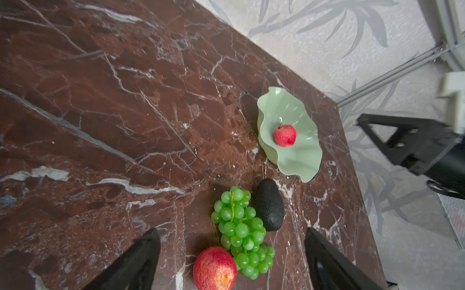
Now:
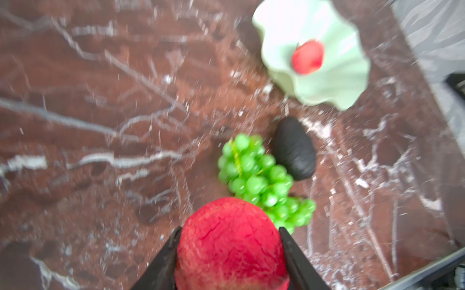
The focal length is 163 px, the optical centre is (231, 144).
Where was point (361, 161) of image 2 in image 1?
[309, 221]
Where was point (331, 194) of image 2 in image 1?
[287, 245]
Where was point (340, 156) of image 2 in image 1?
[296, 215]
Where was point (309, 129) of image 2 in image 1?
[279, 189]
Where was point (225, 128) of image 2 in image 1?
[220, 176]
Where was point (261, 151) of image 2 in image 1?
[247, 202]
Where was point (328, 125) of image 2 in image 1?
[291, 189]
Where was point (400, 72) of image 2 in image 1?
[339, 158]
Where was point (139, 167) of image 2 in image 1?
[148, 197]
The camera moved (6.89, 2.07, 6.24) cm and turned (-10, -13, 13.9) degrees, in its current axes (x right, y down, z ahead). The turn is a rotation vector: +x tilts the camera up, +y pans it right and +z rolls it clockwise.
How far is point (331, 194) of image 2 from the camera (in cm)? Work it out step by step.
Same point in image 1: (287, 245)
Lens distortion: small, but non-square pixels can throw off triangulation
Estimated depth ≈ 28.2 cm
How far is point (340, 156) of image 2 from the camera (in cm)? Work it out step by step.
Same point in image 1: (296, 215)
Lens distortion: small
With the camera's turn undone = (296, 215) rotated by (10, 13, -13.9) degrees = (352, 167)
Shift in x = 352 - 340 = 12 px
Pixels from centre = 352 - 231 = 121 px
Depth = (focal length * move right - pixels from centre * move ahead) / shift = (163 * 6.89 - 121 * 6.24) / 12 = (1123.07 - 755.04) / 12 = 368.03 / 12 = 30.7 cm
